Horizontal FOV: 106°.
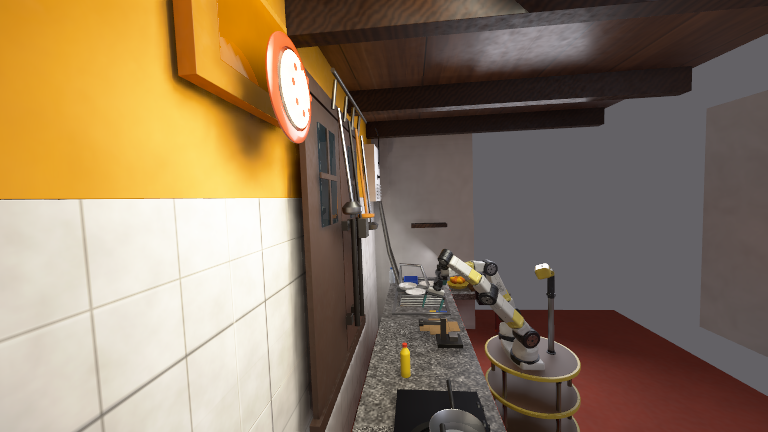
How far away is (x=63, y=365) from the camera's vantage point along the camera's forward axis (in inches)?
18.96

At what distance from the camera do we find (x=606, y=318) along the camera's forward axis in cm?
451.0

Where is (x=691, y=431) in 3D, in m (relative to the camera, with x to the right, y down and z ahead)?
(2.505, 1.756, 2.367)

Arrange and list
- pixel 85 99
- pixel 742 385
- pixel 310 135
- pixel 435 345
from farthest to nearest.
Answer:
pixel 742 385 > pixel 435 345 > pixel 310 135 > pixel 85 99

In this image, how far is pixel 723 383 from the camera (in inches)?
115.35

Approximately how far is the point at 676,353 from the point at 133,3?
5392 millimetres

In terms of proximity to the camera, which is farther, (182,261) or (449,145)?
(449,145)

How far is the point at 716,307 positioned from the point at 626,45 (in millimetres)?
4142

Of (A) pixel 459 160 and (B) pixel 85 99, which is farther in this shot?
(A) pixel 459 160

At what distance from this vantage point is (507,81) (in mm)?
2535

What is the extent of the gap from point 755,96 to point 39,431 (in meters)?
5.95

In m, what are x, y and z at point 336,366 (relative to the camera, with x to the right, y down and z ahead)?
(-0.273, 0.865, 1.670)

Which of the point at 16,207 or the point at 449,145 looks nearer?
the point at 16,207

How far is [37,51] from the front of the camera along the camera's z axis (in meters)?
0.46

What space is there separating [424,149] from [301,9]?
9.809ft

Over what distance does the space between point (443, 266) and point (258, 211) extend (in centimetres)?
110.2

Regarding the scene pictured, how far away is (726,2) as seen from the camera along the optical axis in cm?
126.3

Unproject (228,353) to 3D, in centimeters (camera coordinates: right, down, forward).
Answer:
(-48.4, 42.8, 90.3)

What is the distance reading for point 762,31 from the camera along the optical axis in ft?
6.20

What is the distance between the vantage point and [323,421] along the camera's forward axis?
1370 mm

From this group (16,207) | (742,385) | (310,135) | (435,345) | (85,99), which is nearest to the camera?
(16,207)

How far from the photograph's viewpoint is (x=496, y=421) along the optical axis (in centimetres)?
138.8

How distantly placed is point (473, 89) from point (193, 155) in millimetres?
2408
